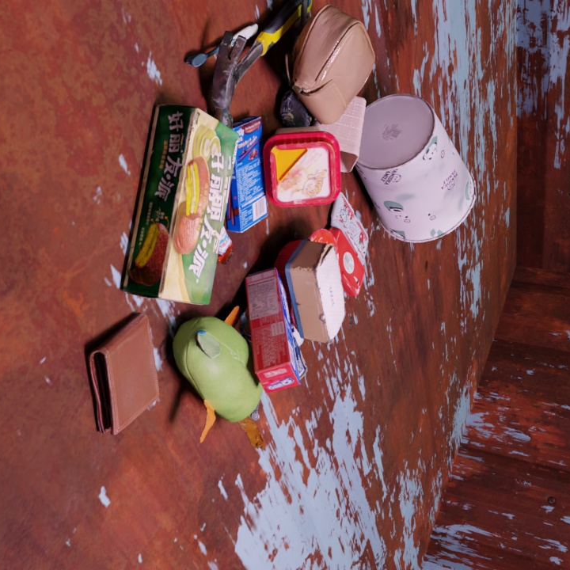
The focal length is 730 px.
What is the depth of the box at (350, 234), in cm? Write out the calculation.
Edges: (338, 194), (363, 284)
Physical span: about 19.2 cm
Apparent span = sqrt((363 - 338)^2 + (284 - 194)^2) = 93 px
Depth = focal length * physical span / apparent span = 730 * 19.2 / 93 = 150.7 cm
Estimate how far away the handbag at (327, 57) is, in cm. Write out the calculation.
Edges: (359, 21), (308, 111)
Physical span: about 16.3 cm
Apparent span = sqrt((359 - 308)^2 + (111 - 21)^2) = 103 px
Depth = focal length * physical span / apparent span = 730 * 16.3 / 103 = 115.5 cm
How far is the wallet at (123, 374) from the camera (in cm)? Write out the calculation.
Edges: (144, 313), (101, 432)
Physical span: about 15.7 cm
Apparent span = sqrt((144 - 101)^2 + (432 - 313)^2) = 127 px
Depth = focal length * physical span / apparent span = 730 * 15.7 / 127 = 90.2 cm
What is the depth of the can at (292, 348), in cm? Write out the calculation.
Edges: (248, 330), (305, 375)
Physical span: about 11.8 cm
Apparent span = sqrt((305 - 248)^2 + (375 - 330)^2) = 73 px
Depth = focal length * physical span / apparent span = 730 * 11.8 / 73 = 118.0 cm
